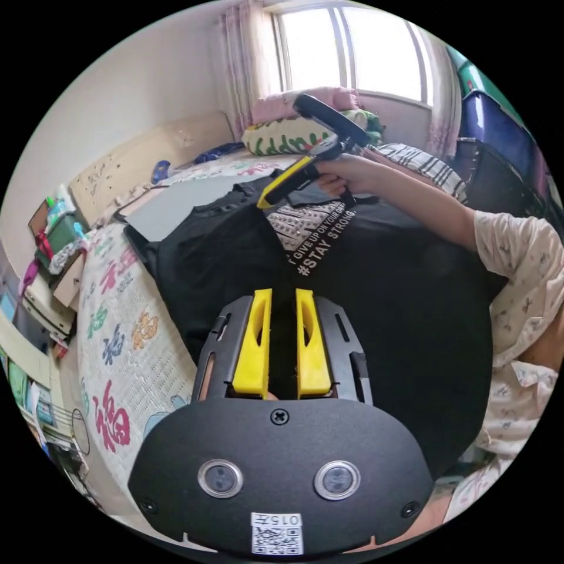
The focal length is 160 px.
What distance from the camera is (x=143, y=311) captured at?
0.864 ft

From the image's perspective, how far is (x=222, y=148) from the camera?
1.599m

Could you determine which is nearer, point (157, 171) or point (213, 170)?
point (213, 170)

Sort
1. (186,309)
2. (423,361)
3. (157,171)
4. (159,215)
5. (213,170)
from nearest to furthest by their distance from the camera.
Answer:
(423,361) → (186,309) → (159,215) → (213,170) → (157,171)

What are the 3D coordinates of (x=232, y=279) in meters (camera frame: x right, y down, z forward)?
(-0.086, -0.014, 0.262)

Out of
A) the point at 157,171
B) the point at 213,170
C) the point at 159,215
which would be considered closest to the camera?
the point at 159,215

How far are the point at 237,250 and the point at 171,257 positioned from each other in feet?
0.588

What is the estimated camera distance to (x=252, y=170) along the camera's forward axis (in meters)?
0.741

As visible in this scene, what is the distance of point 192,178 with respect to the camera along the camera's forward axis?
3.133ft

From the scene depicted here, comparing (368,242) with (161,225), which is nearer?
(368,242)

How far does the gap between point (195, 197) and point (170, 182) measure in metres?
1.027

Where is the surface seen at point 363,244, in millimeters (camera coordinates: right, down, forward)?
(148, -81, 283)

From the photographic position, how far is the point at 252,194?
19.03 inches

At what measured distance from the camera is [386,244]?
27.8cm

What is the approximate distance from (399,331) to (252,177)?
78.9 cm

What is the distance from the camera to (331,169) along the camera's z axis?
0.733ft

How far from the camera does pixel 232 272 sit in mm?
270

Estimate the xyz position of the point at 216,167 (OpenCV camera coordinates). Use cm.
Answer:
(-55.2, -96.7, 105.9)

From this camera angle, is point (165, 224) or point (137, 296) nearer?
point (137, 296)

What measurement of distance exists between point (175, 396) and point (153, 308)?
0.179 meters

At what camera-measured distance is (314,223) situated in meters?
0.332

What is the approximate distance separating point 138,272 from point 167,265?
0.452ft

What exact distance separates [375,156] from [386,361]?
862 millimetres
